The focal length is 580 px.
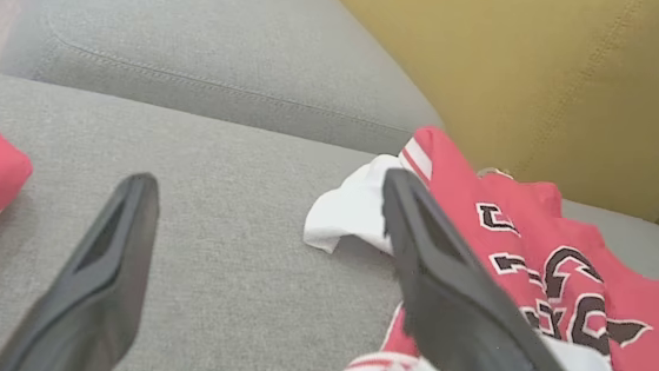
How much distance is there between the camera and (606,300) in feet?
1.206

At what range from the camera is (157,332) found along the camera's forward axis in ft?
0.819

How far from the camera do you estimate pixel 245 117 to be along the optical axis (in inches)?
24.89

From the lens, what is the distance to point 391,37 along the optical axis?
1.043m

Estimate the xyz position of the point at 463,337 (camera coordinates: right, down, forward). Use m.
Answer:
(0.017, 0.019, 0.078)

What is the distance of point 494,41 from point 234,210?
584 mm

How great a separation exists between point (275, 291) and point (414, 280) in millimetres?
223

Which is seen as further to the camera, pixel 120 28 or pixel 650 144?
pixel 650 144

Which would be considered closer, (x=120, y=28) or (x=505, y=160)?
(x=120, y=28)

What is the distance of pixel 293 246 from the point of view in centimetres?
33.9

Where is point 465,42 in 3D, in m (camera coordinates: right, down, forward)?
(0.199, -0.211, 0.861)

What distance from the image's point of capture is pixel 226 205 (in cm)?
34.6

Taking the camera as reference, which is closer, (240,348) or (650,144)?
(240,348)

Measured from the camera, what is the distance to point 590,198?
80.1 centimetres

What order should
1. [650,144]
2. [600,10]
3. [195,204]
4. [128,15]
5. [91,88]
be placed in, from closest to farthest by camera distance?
[195,204]
[91,88]
[128,15]
[600,10]
[650,144]

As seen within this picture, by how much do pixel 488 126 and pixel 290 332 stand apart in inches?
22.78

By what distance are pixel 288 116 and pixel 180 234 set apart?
364 millimetres

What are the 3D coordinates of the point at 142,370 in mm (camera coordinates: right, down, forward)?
(-76, 75, 232)

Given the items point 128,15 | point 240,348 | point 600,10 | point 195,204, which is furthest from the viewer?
point 600,10

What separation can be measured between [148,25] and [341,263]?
408mm

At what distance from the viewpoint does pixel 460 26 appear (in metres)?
0.879

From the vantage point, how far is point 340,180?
44.4 centimetres

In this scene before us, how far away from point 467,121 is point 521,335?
775 millimetres
